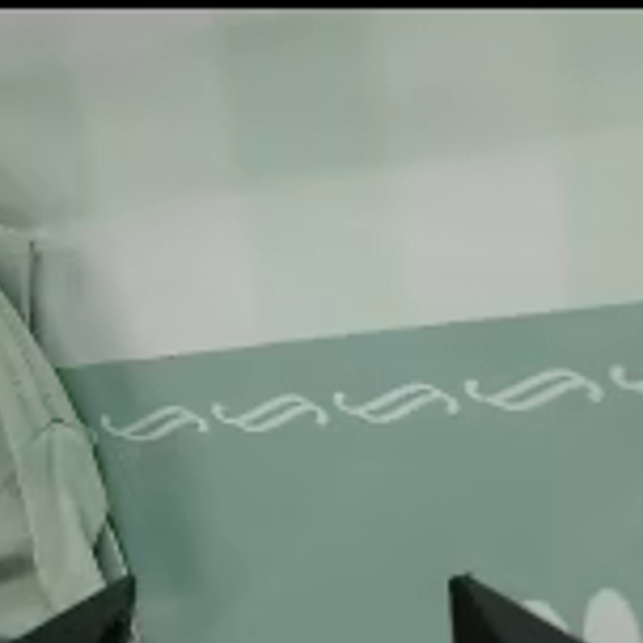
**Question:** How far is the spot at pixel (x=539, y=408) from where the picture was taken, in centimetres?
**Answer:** 24.4 centimetres

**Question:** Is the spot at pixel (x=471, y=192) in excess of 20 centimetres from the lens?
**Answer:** yes

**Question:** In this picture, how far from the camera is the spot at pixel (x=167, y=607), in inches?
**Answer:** 11.1 inches

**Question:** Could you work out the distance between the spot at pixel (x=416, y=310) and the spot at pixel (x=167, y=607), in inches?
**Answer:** 4.6 inches

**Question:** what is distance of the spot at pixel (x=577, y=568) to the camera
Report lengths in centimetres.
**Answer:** 24.8 centimetres

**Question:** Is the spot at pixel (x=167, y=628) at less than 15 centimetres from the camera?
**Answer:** no

